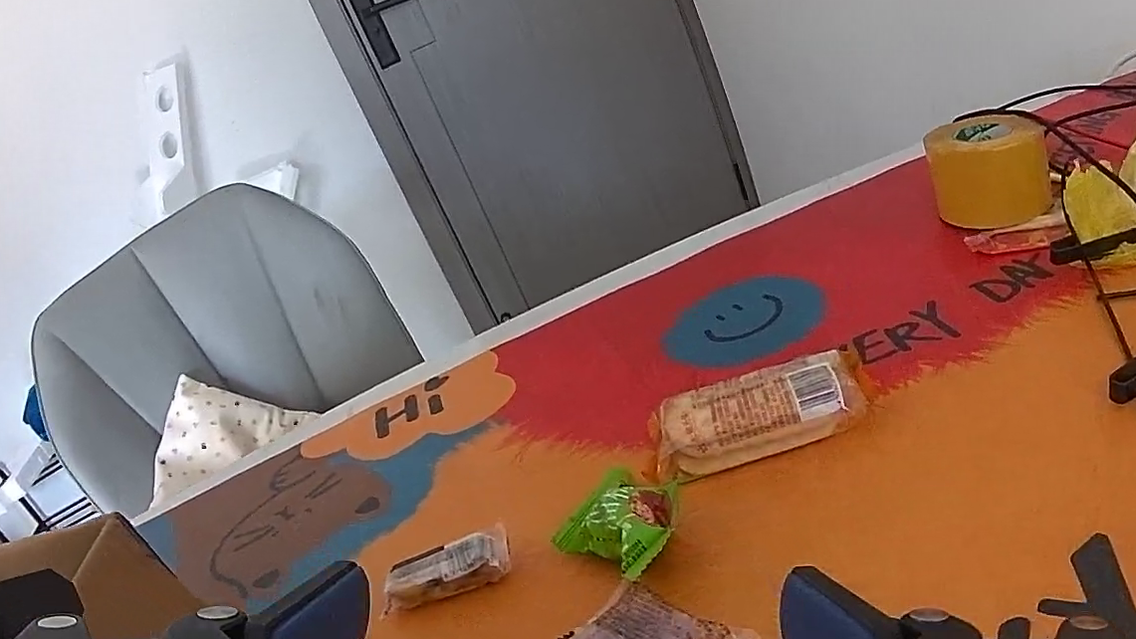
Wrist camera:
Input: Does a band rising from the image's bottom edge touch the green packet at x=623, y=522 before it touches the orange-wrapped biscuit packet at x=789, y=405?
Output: yes
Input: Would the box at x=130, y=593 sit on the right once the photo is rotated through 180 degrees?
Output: yes
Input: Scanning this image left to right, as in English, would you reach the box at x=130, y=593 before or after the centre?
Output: before
